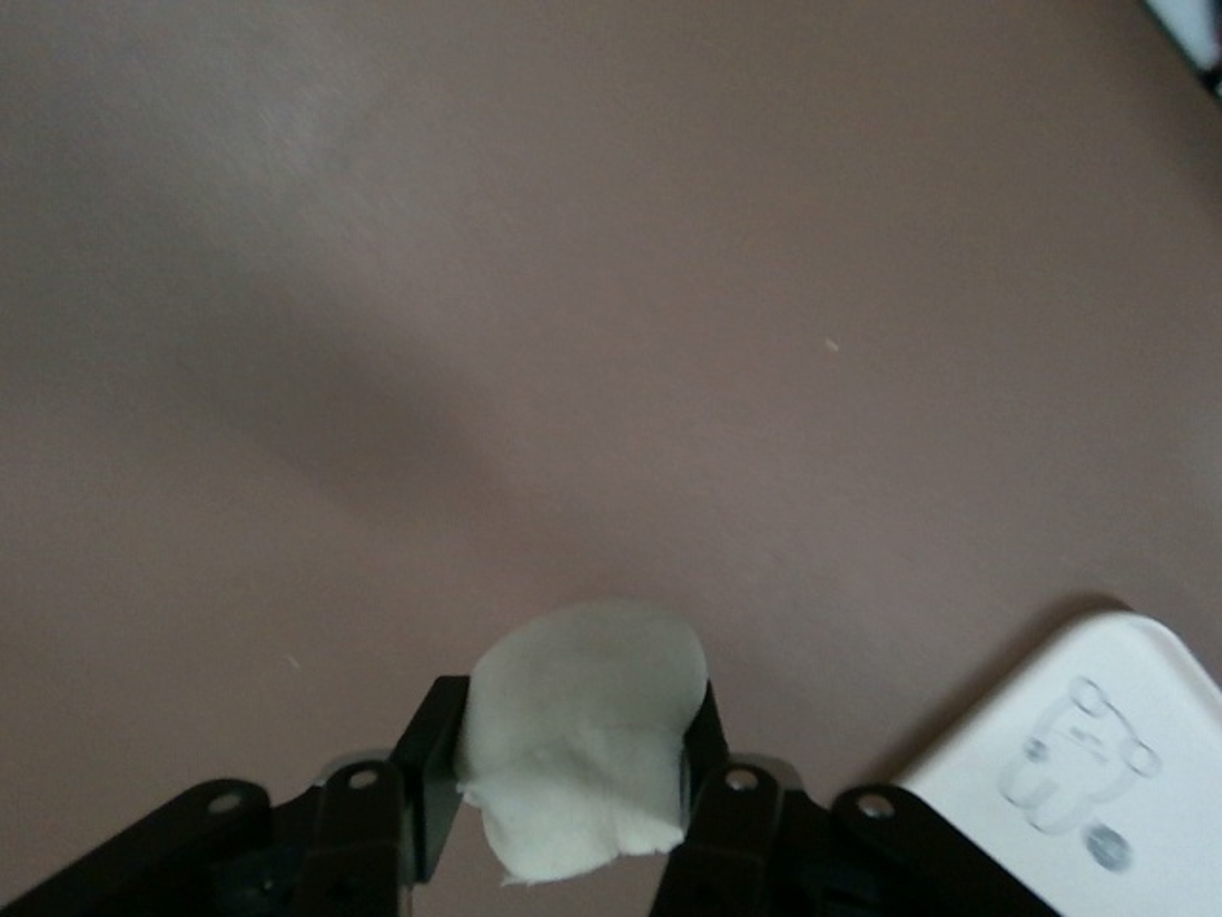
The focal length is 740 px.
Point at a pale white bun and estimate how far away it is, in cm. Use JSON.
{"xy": [583, 717], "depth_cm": 13.9}
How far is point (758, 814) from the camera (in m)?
0.11
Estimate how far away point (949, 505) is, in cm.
30.8
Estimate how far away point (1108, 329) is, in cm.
30.6
